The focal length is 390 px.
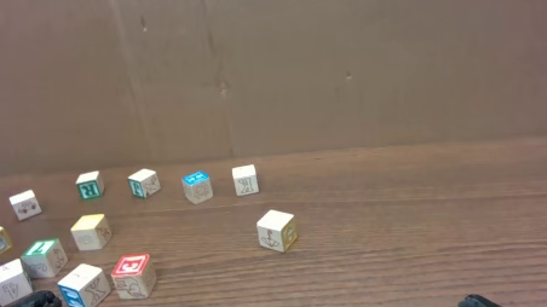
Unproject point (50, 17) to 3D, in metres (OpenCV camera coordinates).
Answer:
(-0.348, -0.212, 0.610)

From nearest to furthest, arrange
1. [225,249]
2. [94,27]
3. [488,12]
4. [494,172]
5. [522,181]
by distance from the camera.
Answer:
[225,249]
[522,181]
[494,172]
[488,12]
[94,27]

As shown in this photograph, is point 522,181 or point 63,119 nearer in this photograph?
point 522,181

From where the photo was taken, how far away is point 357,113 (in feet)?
1.986

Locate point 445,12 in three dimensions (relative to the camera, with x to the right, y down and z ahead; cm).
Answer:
(23.2, -18.9, 53.7)

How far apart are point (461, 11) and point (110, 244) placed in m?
0.542

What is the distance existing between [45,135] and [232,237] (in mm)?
465

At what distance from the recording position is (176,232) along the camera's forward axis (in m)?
0.468

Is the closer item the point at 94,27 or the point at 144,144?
the point at 94,27

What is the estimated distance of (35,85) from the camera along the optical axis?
662mm

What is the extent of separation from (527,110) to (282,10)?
381mm

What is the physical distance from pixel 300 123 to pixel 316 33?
0.138 m

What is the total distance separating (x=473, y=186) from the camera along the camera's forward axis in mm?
473

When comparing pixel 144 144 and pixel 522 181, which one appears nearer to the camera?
pixel 522 181

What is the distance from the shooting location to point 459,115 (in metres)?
0.587

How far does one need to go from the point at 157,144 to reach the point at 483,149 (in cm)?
50.8

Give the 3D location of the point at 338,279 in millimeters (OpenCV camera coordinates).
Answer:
(59, 116, 356)

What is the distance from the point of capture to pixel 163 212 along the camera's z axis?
516 mm

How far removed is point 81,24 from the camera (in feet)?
1.991

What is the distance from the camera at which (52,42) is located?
0.626m

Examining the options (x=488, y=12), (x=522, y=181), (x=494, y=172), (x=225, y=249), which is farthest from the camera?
(x=488, y=12)

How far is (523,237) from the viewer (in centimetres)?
37.5

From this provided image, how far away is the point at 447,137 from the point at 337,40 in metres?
0.224
